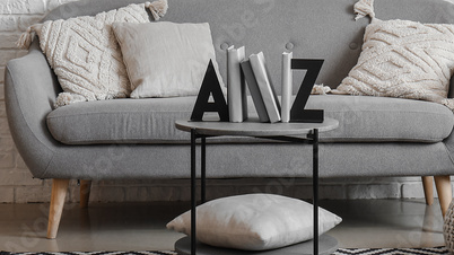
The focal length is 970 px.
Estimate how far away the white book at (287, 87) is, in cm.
315.2
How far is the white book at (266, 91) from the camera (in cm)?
314.6
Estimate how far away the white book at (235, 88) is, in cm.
315.4
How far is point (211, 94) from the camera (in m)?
3.213
